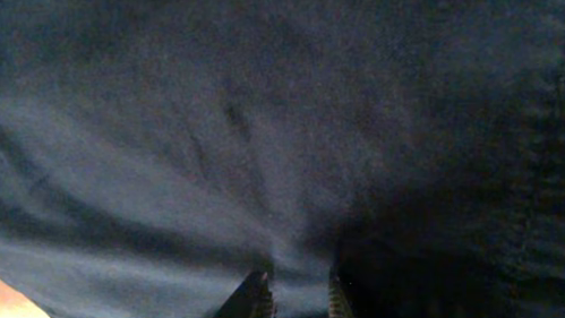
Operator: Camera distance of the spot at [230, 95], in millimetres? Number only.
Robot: 94
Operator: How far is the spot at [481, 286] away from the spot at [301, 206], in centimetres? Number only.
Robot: 4.4
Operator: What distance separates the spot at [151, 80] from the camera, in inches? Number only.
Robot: 4.2
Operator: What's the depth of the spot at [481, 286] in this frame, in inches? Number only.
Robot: 3.0
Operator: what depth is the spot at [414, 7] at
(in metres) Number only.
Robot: 0.066
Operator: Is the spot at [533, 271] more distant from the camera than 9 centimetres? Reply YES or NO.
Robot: NO.
